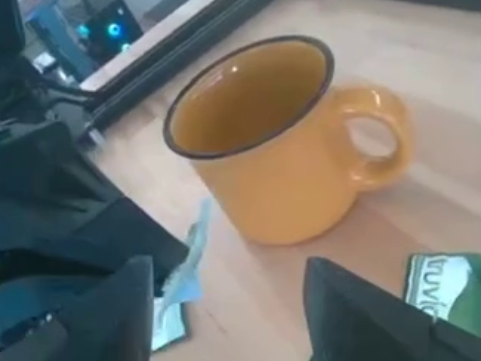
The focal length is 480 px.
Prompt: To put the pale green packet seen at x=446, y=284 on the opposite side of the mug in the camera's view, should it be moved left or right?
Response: Left

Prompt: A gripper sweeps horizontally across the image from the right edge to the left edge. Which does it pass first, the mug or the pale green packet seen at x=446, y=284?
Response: The pale green packet

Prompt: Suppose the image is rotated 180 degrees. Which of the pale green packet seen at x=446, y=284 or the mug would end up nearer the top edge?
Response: The pale green packet

